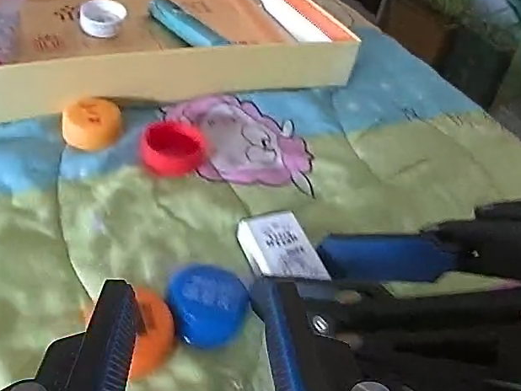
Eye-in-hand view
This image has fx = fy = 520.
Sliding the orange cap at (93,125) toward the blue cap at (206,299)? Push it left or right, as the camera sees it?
right
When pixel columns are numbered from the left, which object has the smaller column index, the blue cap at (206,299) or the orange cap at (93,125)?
the orange cap
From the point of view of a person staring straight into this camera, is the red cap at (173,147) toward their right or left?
right
